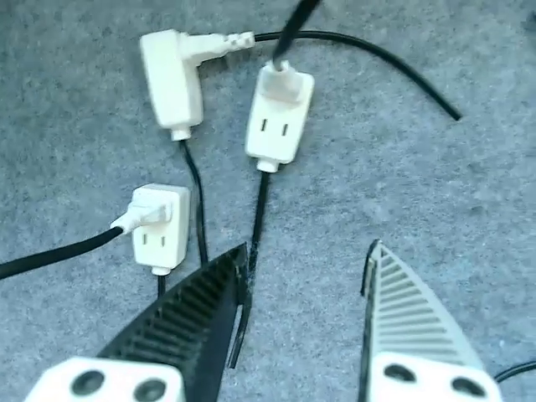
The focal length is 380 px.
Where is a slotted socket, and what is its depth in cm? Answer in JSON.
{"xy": [280, 113], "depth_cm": 20.0}
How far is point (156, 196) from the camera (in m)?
0.216
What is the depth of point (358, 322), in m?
0.239
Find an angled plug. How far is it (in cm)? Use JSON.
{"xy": [171, 79], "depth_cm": 19.6}
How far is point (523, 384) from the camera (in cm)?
23.3
